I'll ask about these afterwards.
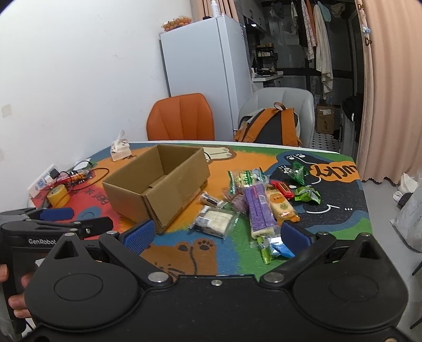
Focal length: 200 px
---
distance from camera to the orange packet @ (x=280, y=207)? about 35.3 cm
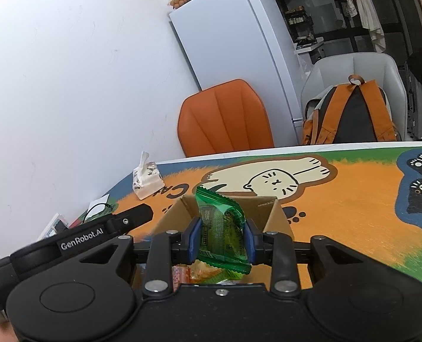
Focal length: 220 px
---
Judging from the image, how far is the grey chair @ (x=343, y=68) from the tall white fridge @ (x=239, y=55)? about 53.3 cm
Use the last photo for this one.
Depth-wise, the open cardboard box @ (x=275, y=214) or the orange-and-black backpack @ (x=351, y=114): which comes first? the open cardboard box
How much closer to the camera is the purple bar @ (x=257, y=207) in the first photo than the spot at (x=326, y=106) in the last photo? 36.4 cm
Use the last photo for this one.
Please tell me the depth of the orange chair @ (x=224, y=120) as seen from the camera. about 115.0 cm
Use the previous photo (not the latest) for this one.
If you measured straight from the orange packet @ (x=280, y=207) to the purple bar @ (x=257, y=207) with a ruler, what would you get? about 5.0 cm
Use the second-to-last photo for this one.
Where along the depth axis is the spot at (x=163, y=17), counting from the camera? about 119.6 cm
